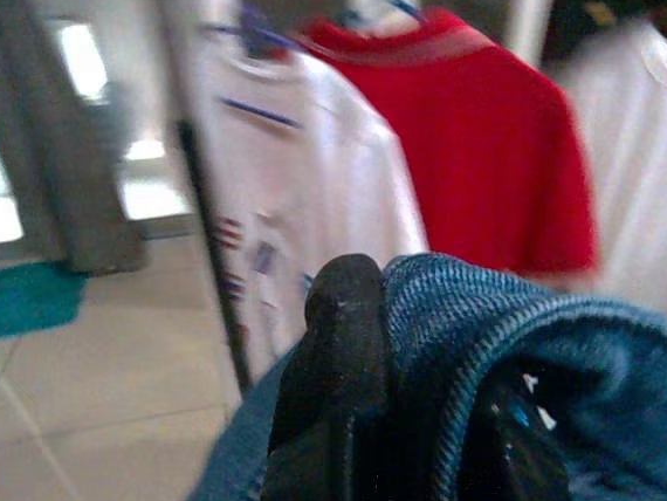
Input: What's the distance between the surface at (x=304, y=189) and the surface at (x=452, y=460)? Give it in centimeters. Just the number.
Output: 46.0
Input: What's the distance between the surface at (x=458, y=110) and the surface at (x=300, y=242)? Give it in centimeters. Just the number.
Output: 22.6
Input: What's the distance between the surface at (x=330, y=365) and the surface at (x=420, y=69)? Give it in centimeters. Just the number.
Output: 44.9
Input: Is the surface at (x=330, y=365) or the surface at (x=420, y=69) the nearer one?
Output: surface at (x=330, y=365)
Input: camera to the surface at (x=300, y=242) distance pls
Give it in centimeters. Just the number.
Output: 55.6
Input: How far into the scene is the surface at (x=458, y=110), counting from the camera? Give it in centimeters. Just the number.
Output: 45.9
